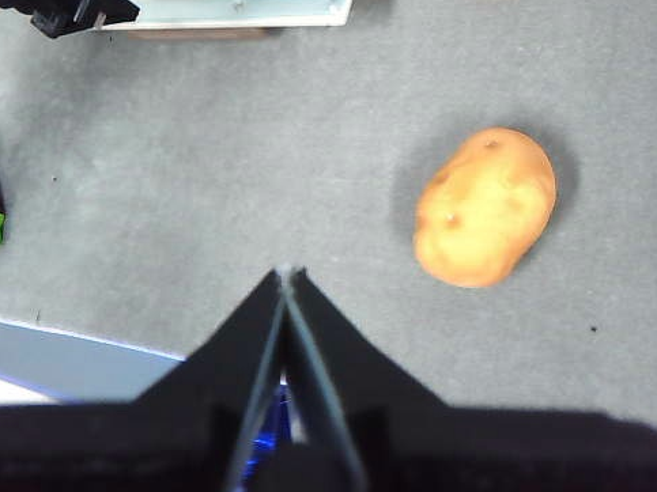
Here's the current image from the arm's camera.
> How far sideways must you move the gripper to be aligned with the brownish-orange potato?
right by 10.2 cm
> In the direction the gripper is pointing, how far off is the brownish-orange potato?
17.7 cm
